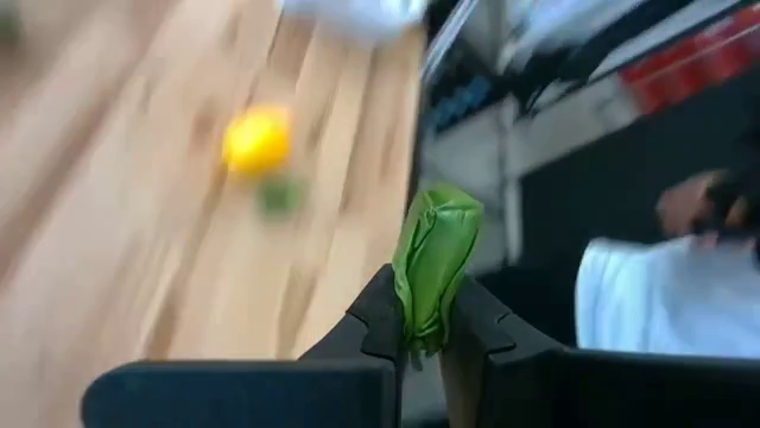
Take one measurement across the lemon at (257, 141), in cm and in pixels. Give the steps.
Physical size ≈ 5.5 cm
Endpoints: (225, 141), (289, 141)
Size in pixels = 289 − 225 = 64 px
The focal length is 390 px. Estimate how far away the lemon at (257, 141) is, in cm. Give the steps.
Depth = focal length × physical size ÷ size in pixels = 390 × 5.5 ÷ 64 = 33.5 cm
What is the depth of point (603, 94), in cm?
330.7
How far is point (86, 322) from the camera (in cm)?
25.5
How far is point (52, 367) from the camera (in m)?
0.239
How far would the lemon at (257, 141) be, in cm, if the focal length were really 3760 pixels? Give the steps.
Depth = focal length × physical size ÷ size in pixels = 3760 × 5.5 ÷ 64 = 323.1 cm
